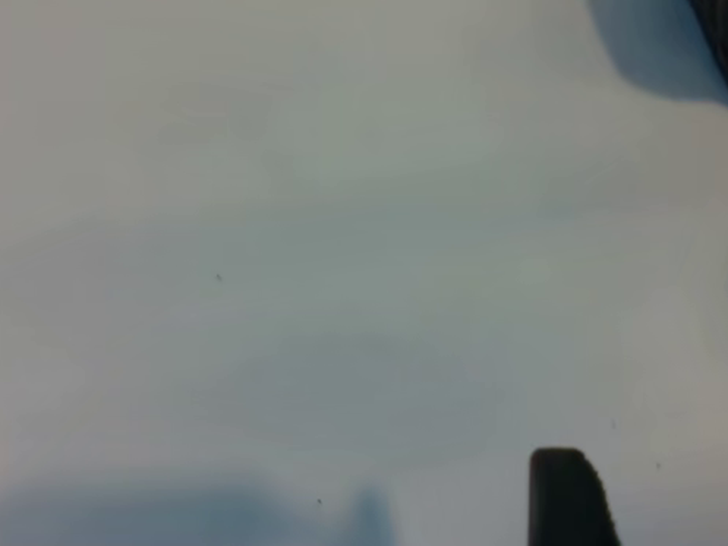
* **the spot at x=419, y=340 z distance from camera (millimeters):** 246
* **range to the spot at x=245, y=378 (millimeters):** 244
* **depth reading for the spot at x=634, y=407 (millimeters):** 234
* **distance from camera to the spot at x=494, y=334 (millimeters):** 246
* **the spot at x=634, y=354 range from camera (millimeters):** 241
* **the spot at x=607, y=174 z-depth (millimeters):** 269
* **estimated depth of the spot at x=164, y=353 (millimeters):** 249
